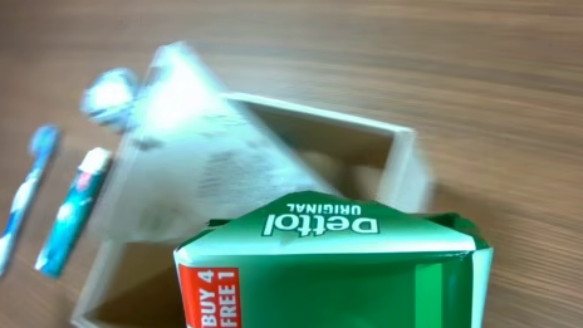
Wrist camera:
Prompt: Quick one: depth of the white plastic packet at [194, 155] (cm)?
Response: ~16.6cm.

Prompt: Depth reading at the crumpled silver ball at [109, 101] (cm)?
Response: ~21.5cm.

